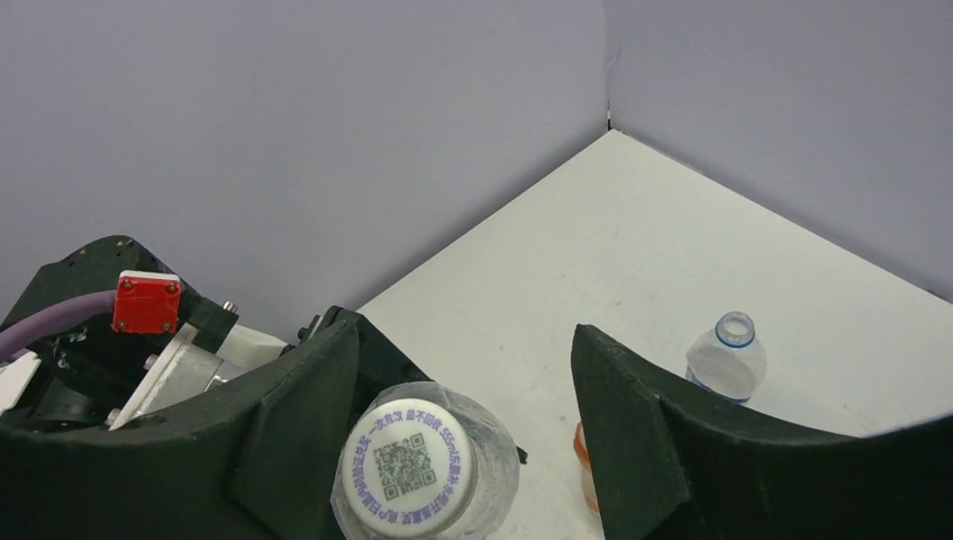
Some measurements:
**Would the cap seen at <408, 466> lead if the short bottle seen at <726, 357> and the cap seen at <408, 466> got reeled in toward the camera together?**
yes

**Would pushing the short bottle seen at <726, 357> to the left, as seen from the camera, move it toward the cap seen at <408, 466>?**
yes

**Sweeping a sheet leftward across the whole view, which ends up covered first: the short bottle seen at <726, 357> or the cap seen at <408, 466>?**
the short bottle

